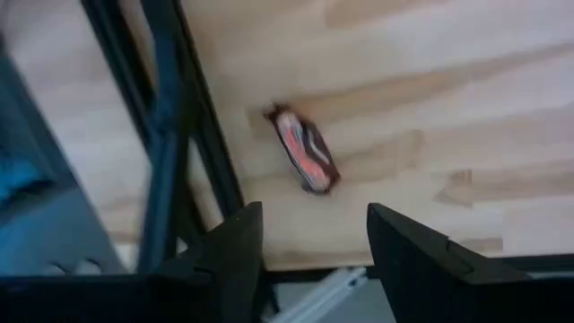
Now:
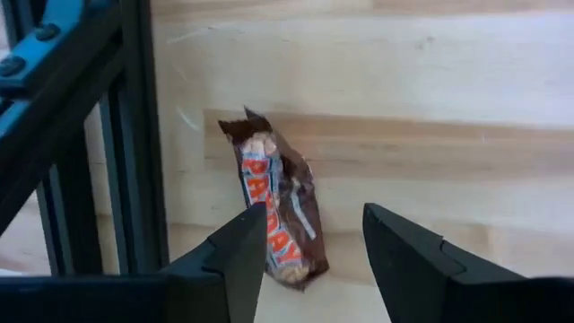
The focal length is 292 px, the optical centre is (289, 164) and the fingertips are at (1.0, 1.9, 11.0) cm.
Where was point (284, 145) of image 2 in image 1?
[300, 116]
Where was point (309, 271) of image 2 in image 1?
[330, 182]
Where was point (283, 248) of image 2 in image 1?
[314, 173]
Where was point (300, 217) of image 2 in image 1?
[318, 153]
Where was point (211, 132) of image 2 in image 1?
[253, 120]
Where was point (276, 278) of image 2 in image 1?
[314, 190]
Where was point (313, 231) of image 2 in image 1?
[327, 160]
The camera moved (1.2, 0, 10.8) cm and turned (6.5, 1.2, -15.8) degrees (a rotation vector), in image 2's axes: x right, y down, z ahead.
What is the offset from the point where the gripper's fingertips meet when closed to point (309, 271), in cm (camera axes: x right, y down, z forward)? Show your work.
In image 1: (330, 182)
Lens distortion: small
Corrected for the turn = (330, 182) rotated by (-6.5, -1.2, 15.8) degrees = (313, 225)
Parallax in y = 225 - 271 = -46 px
Pixels from centre = 225 - 164 = 61 px
Depth = (focal length × move down - pixels from centre × move ahead) / parallax = (292 × 0 - 61 × 10.8) / (-46) = (0 - 658.8) / (-46) = -658.8 / (-46) = 14.3 cm
Right of the camera = (x - centre x) × depth / focal length = (309 - 289) × 14.3 / 292 = 1.0 cm
Down from the camera = (y - centre y) × depth / focal length = (271 - 164) × 14.3 / 292 = 5.2 cm
Offset = (right, down, depth) - fingertips = (1.0, 5.2, 14.3) - (1.0, 1.9, 11.0) = (0.0, 3.3, 3.3) cm
Between the fingers? no
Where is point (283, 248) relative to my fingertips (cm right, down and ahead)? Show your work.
In image 1: (314, 173)
Lens distortion: small
Corrected for the turn = (314, 173) rotated by (-6.5, -1.2, 15.8) degrees = (300, 212)
Parallax in y = 212 - 248 = -36 px
Pixels from centre = 212 - 164 = 48 px
Depth = (focal length × move down - pixels from centre × move ahead) / parallax = (292 × 0 - 48 × 10.8) / (-36) = (0 - 518.4) / (-36) = -518.4 / (-36) = 14.4 cm
Right of the camera = (x - centre x) × depth / focal length = (283 - 289) × 14.4 / 292 = -0.3 cm
Down from the camera = (y - centre y) × depth / focal length = (248 - 164) × 14.4 / 292 = 4.1 cm
Offset = (right, down, depth) - fingertips = (-0.3, 4.1, 14.4) - (1.0, 1.9, 11.0) = (-1.3, 2.2, 3.4) cm
Between the fingers? no
